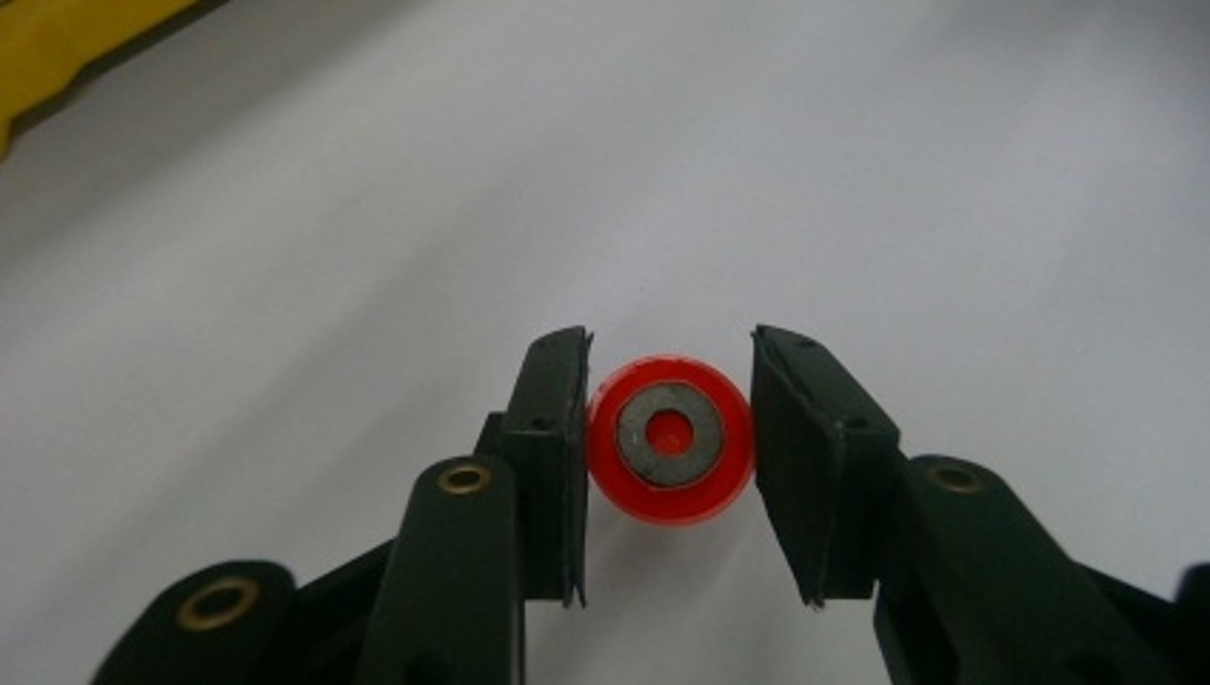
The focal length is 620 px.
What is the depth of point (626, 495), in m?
0.088
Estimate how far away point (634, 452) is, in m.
0.088
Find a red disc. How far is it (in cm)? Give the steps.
Position in the image: (677, 506)
Opposite edges: (670, 358), (670, 523)
Size in the image = 523 − 358 = 165 px
True size ≈ 2.4 cm
Distance = focal length × true size / size in the image = 620 × 2.4 / 165 = 9.0 cm
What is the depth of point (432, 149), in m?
0.175
